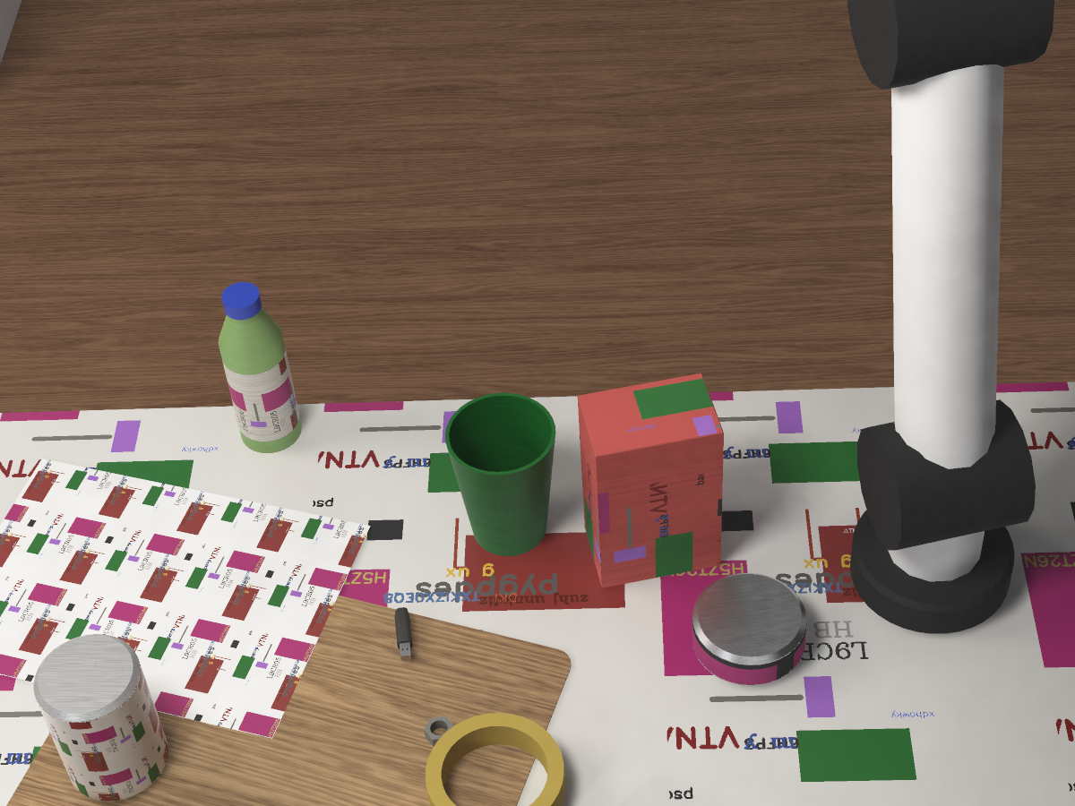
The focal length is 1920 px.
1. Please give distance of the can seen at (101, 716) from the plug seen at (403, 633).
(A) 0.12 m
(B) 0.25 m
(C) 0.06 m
B
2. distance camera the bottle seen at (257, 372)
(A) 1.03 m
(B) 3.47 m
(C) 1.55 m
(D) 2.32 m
C
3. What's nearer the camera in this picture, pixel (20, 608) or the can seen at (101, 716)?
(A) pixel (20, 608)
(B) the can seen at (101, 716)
B
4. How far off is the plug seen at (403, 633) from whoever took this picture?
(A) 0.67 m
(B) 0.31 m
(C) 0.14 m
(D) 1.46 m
D
